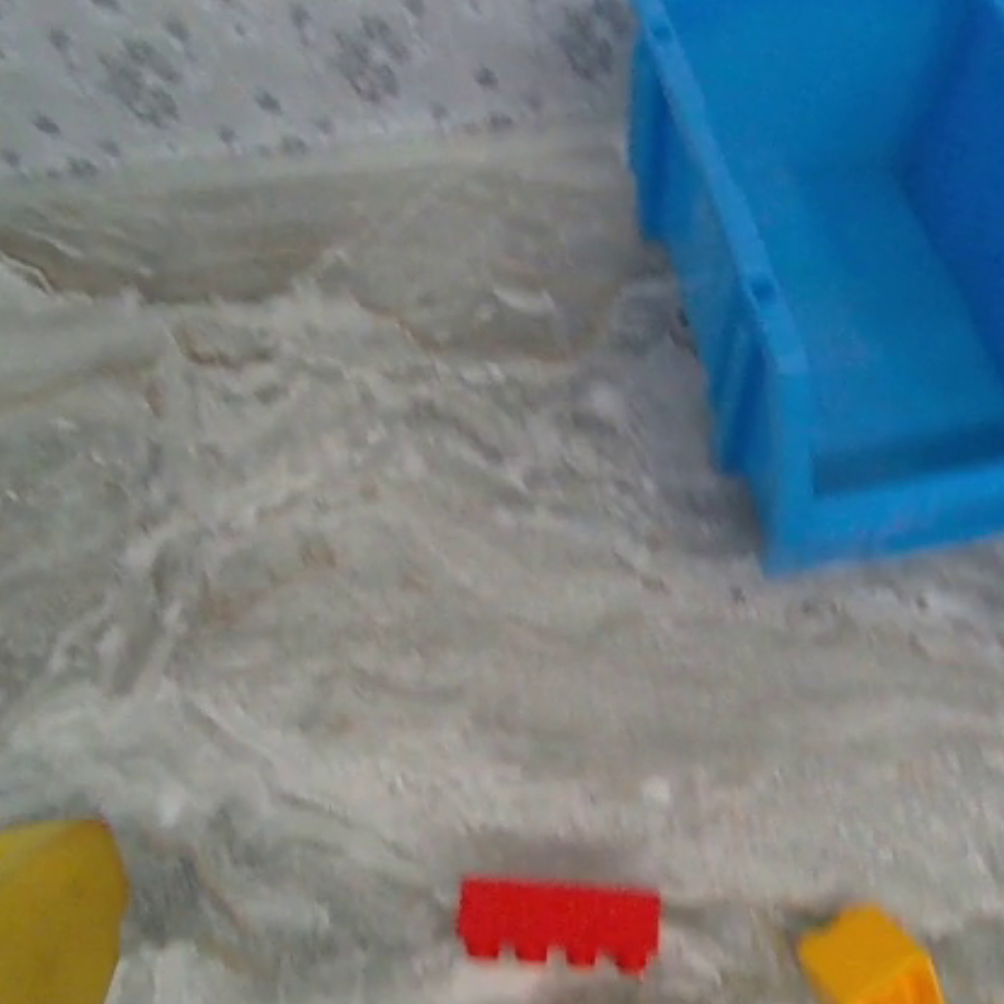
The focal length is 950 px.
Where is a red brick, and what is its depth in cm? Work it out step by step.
Position in the image: (560, 922)
Endpoints: (459, 914), (659, 933)
Span in the image = sqrt((659 - 459)^2 + (933 - 914)^2) = 201 px
Physical span ≈ 6.3 cm
Depth = focal length * physical span / span in the image = 950 * 6.3 / 201 = 29.8 cm
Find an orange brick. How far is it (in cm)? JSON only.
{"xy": [872, 985], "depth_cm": 28.8}
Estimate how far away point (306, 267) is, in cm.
46.6
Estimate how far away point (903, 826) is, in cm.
33.8
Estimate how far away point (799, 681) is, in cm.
36.4
